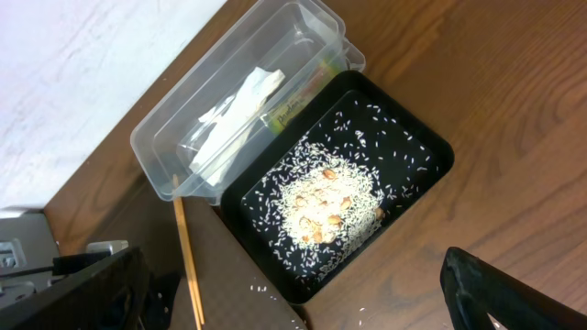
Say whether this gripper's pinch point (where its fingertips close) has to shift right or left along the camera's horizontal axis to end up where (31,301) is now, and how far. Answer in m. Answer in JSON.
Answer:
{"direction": "left", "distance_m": 0.053}

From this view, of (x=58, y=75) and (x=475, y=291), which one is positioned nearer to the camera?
(x=475, y=291)

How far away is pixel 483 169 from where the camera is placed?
0.35 meters

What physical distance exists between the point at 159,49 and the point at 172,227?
1.050 ft

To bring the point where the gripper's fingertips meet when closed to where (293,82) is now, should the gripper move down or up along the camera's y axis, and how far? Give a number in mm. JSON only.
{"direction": "up", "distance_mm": 139}

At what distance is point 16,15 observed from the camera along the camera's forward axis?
0.39 meters

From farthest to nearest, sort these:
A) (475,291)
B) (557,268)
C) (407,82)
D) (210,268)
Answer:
(210,268), (407,82), (557,268), (475,291)

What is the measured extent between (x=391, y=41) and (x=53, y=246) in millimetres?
717

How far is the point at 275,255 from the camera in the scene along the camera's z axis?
0.42m

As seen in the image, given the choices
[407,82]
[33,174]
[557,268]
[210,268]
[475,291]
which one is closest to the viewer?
[475,291]

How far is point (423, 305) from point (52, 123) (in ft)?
2.09

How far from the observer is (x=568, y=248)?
0.31 m

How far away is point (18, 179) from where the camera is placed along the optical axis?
547 millimetres

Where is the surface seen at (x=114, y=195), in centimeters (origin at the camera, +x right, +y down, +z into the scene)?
(-33.2, 6.0, 55.5)

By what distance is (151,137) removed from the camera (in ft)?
1.41

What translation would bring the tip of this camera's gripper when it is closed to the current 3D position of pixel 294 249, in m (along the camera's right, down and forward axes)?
(0.006, 0.084, 0.317)

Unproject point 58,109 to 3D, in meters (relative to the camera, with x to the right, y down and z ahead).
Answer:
(-0.395, -0.092, 0.501)

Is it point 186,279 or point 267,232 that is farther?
point 186,279

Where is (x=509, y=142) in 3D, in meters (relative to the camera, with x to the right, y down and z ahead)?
(0.257, -0.025, 0.347)

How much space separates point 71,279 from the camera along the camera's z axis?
7.0 cm

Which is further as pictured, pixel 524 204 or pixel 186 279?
pixel 186 279

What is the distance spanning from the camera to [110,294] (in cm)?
7.8

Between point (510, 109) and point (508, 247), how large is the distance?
16.1 cm

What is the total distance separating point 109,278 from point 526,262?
396 mm

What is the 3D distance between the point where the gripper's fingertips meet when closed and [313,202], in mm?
322

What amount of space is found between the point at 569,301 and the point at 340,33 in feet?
1.25

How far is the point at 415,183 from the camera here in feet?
1.23
